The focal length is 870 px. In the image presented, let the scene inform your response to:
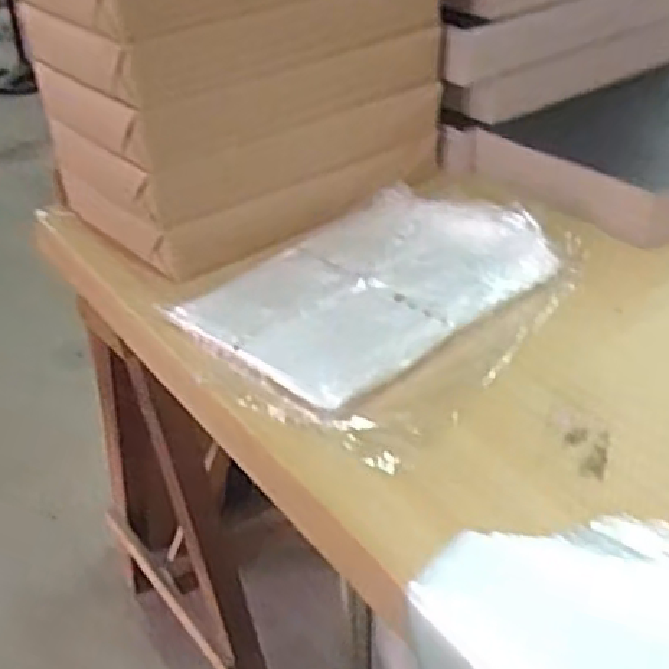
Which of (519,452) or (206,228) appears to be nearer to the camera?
(519,452)

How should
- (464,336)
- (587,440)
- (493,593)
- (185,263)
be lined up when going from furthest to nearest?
(185,263) > (464,336) > (587,440) > (493,593)

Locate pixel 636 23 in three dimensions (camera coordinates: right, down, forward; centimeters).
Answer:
(42.4, -43.8, 128.6)

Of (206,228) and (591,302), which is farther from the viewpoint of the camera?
(206,228)

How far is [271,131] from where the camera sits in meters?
1.000

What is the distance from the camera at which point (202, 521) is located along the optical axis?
128.9 centimetres

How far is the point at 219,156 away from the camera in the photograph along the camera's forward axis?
96.3 cm

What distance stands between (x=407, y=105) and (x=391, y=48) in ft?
0.259

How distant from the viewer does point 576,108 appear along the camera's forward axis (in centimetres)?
137.4

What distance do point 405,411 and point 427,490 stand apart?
0.284ft

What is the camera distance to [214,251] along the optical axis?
1.020 m

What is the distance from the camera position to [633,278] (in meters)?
0.896

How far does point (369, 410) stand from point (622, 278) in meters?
0.326

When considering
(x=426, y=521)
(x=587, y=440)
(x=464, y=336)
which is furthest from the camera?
(x=464, y=336)

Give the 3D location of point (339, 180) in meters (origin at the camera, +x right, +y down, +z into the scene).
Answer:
(0.005, -0.191, 1.099)

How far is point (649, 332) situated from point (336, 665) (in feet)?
3.002

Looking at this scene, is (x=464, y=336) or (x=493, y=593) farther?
(x=464, y=336)

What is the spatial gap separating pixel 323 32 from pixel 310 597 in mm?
949

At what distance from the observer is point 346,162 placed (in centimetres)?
109.1

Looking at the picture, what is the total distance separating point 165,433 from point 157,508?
0.316m

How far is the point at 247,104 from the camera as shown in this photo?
0.960 meters

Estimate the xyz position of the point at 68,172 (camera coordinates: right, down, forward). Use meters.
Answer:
(-0.342, -0.209, 1.109)

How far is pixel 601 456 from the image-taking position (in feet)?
2.283
